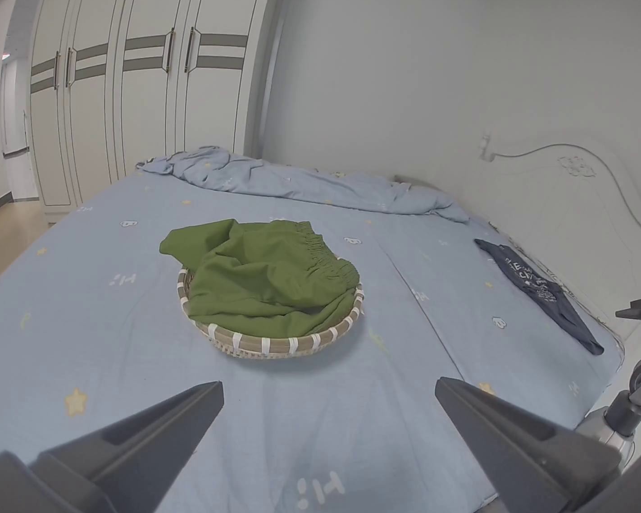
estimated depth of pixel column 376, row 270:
55.4 cm
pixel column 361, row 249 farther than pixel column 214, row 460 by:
45.7 cm
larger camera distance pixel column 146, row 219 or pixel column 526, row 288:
pixel column 526, row 288
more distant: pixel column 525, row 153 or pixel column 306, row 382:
pixel column 525, row 153
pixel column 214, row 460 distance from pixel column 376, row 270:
48.6 cm
